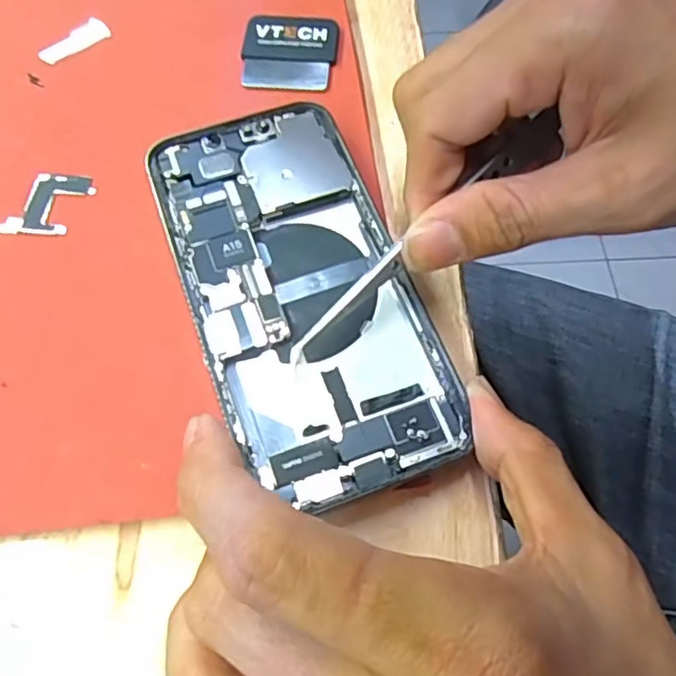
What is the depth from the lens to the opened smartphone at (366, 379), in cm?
20.6
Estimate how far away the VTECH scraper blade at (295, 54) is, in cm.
25.9
